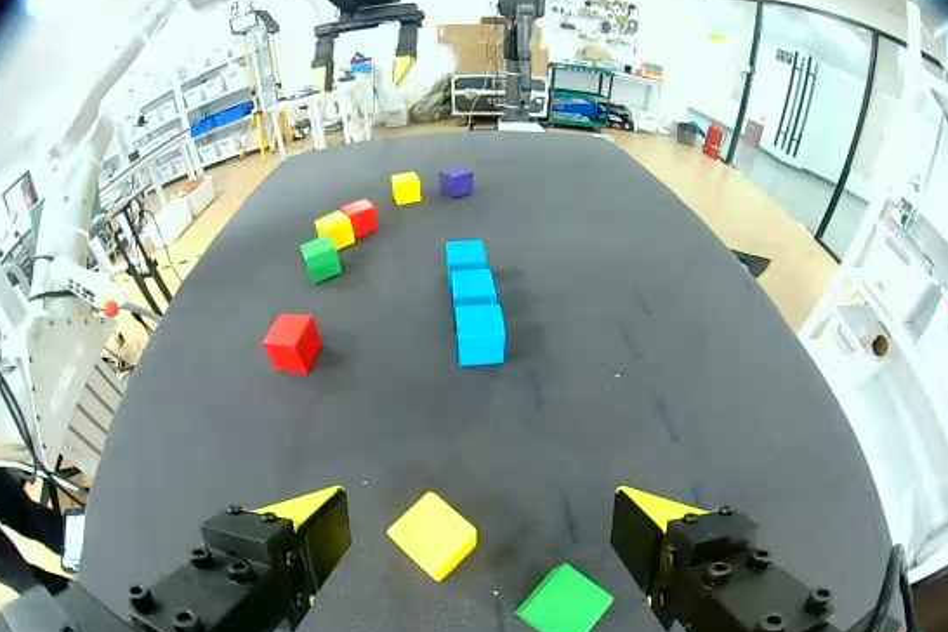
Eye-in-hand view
Q: Width across the blue cube at pixel (480, 325), please. Answer in mm.
A: 29 mm.
Q: What's the spatial distance between the yellow cube at pixel (431, 532) and the red cube at pixel (292, 342) (mm)?
A: 156 mm.
Q: I'd like the distance from the camera to the red cube at pixel (292, 342). Answer in mm.
A: 220 mm.
Q: Which of the yellow cube at pixel (431, 532) or the blue cube at pixel (480, 325) is the shorter distance from the camera?
A: The yellow cube.
